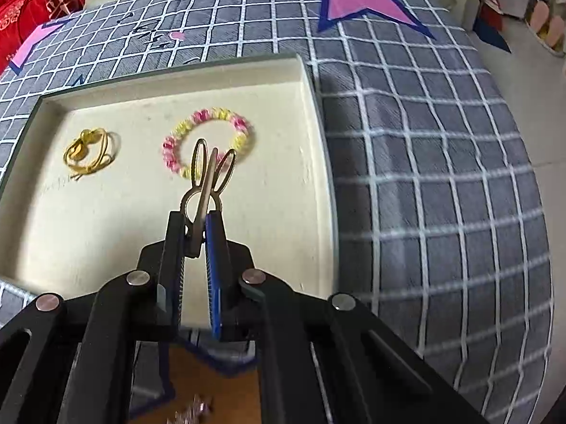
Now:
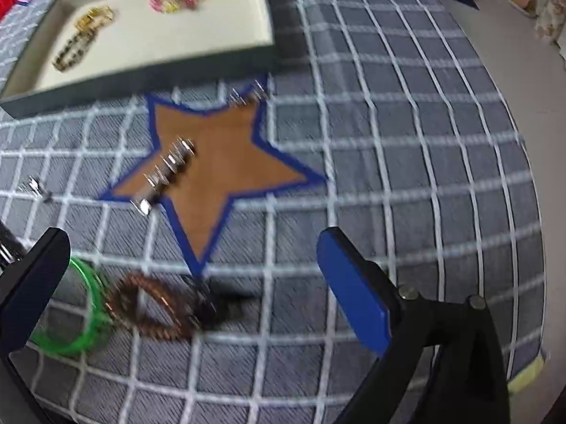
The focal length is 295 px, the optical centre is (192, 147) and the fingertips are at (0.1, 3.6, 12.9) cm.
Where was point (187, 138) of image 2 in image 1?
[207, 396]
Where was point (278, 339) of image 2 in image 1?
out of view
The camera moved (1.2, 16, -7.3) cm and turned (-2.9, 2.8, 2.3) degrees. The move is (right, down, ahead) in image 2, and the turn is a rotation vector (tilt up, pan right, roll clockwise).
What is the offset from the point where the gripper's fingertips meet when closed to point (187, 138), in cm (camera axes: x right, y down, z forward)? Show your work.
In image 1: (207, 396)
Lens distortion: too large to triangulate
Depth by eye: about 22.2 cm
Right of the camera = (x - centre x) * depth / focal length = (187 - 192) * 22.2 / 295 = -0.4 cm
Down from the camera = (y - centre y) * depth / focal length = (138 - 147) * 22.2 / 295 = -0.7 cm
Offset = (right, down, depth) - fingertips = (-0.4, -0.7, 22.2) - (0.1, 3.6, 12.9) = (-0.5, -4.3, 9.3) cm
Between the fingers? no
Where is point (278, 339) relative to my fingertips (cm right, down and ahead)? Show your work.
In image 1: out of view, so can't triangulate
Depth by eye: about 13.8 cm
Right of the camera: about 5.0 cm
Down from the camera: about 11.1 cm
Offset = (right, down, depth) - fingertips = (5.0, 11.1, 13.8) - (0.1, 3.6, 12.9) = (4.9, 7.5, 0.9) cm
Between the fingers? no
